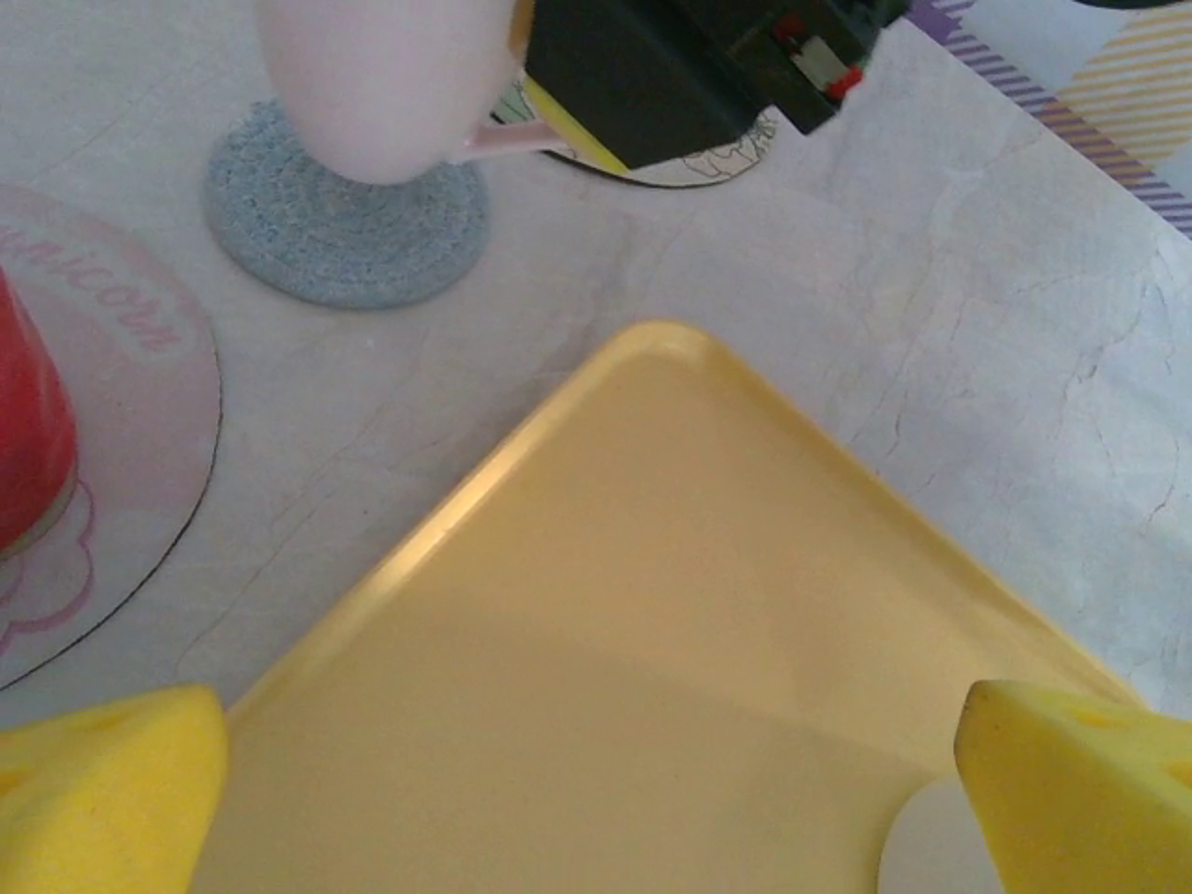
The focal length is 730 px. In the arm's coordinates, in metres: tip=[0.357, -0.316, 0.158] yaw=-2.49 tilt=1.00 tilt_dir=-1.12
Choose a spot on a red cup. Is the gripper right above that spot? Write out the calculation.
Red cup: at (40, 447)
Going straight down, the gripper lands at: (452, 801)
Gap right in the image ≈ -0.116 m
Gap up in the image ≈ 0.079 m
Image right, in the arm's axes = (cos(yaw), sin(yaw)) = (cos(-2.49), sin(-2.49)) = (-0.795, -0.606)
Image up, in the arm's axes = (-sin(yaw), cos(yaw)) = (0.606, -0.795)
Move = gap right × image right + gap up × image up = -0.116 × (-0.795, -0.606) + 0.079 × (0.606, -0.795) = (0.140, 0.007) m
New position = tip + move = (0.357, -0.316) + (0.140, 0.007) = (0.497, -0.309) m
Distance to move = √(0.140² + 0.007²) = 0.140 m
Lined up (within 0.02 m)? 0.140 ≥ 0.02, so no
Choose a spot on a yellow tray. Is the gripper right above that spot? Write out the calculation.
Yellow tray: at (673, 656)
Going straight down, the gripper lands at: (452, 801)
Gap right in the image ≈ 0.068 m
Gap up in the image ≈ 0.043 m
Image right, in the arm's axes = (cos(yaw), sin(yaw)) = (cos(-2.49), sin(-2.49)) = (-0.795, -0.606)
Image up, in the arm's axes = (-sin(yaw), cos(yaw)) = (0.606, -0.795)
Move = gap right × image right + gap up × image up = 0.068 × (-0.795, -0.606) + 0.043 × (0.606, -0.795) = (-0.028, -0.075) m
New position = tip + move = (0.357, -0.316) + (-0.028, -0.075) = (0.329, -0.391) m
Distance to move = √((-0.028)² + (-0.075)²) = 0.080 m
Lined up (within 0.02 m)? 0.080 ≥ 0.02, so no
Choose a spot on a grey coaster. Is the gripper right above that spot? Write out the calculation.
Grey coaster: at (332, 241)
Going straight down, the gripper lands at: (452, 801)
Gap right in the image ≈ -0.060 m
Gap up in the image ≈ 0.184 m
Image right, in the arm's axes = (cos(yaw), sin(yaw)) = (cos(-2.49), sin(-2.49)) = (-0.795, -0.606)
Image up, in the arm's axes = (-sin(yaw), cos(yaw)) = (0.606, -0.795)
Move = gap right × image right + gap up × image up = -0.060 × (-0.795, -0.606) + 0.184 × (0.606, -0.795) = (0.159, -0.110) m
New position = tip + move = (0.357, -0.316) + (0.159, -0.110) = (0.516, -0.426) m
Distance to move = √(0.159² + (-0.110)²) = 0.193 m
Lined up (within 0.02 m)? 0.193 ≥ 0.02, so no
